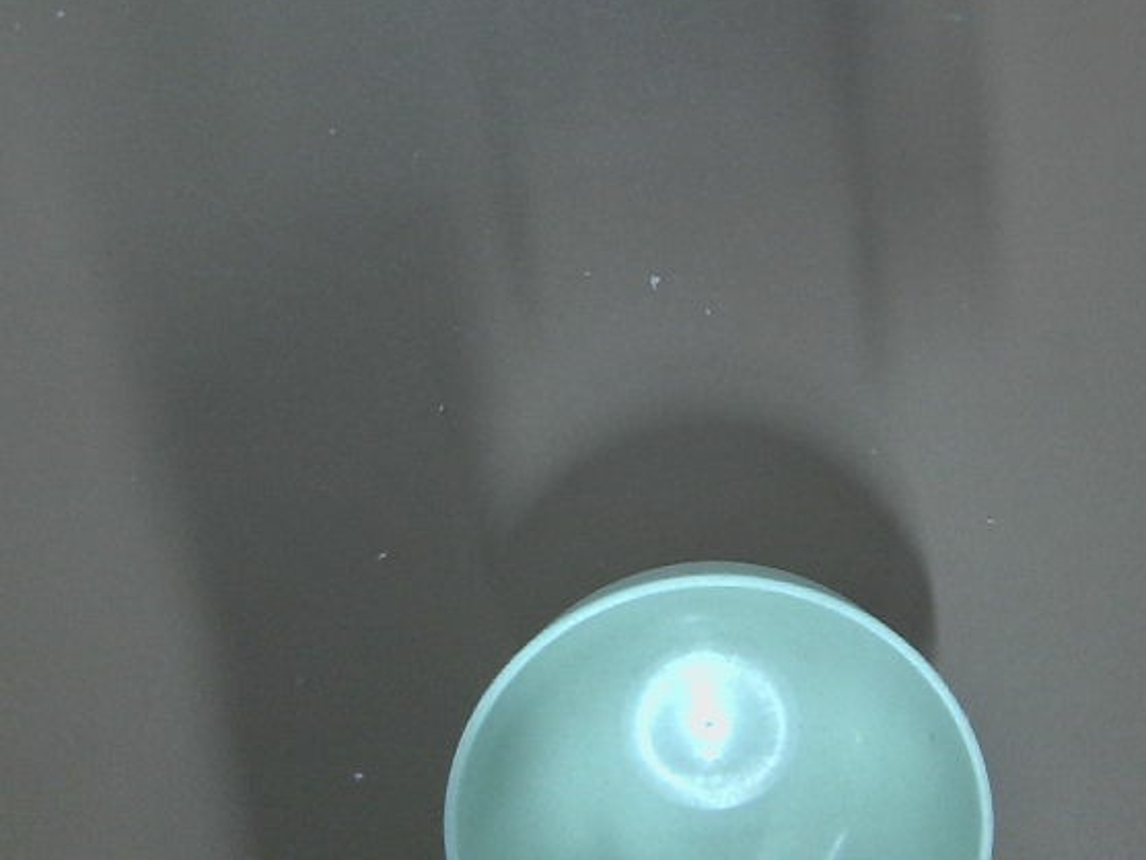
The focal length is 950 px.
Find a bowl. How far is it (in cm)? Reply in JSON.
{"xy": [721, 710], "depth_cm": 28.1}
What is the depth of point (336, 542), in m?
0.283
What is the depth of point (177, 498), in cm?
28.2
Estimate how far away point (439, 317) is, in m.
0.274
